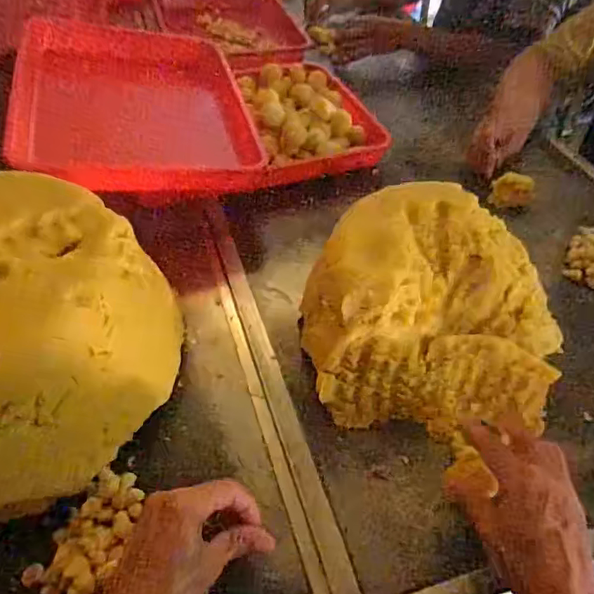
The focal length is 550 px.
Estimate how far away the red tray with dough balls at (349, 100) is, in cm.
88.3
